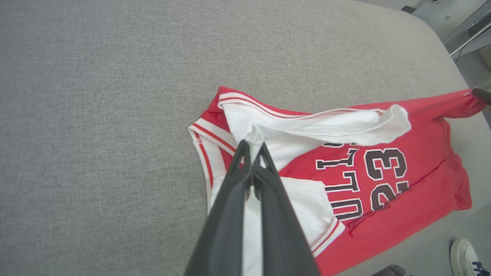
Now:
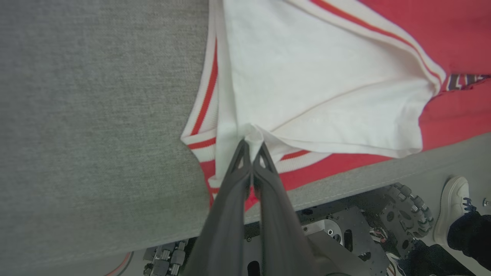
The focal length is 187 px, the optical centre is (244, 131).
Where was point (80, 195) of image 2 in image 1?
out of view
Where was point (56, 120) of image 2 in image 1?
out of view
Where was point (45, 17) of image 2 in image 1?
[112, 225]
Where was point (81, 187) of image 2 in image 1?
out of view
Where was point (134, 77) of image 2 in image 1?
[161, 252]
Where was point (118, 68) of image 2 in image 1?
[152, 248]
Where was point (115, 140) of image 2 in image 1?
out of view
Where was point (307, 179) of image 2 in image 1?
out of view
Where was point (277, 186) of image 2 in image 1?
on the gripper
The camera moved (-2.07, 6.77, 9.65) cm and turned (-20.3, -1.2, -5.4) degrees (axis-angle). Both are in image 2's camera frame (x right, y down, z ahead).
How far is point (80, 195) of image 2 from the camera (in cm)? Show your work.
In image 1: out of view, so can't triangulate
Depth ~ 10.5 cm
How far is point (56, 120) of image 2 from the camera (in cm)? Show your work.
In image 1: out of view, so can't triangulate
Depth ~ 9.4 cm
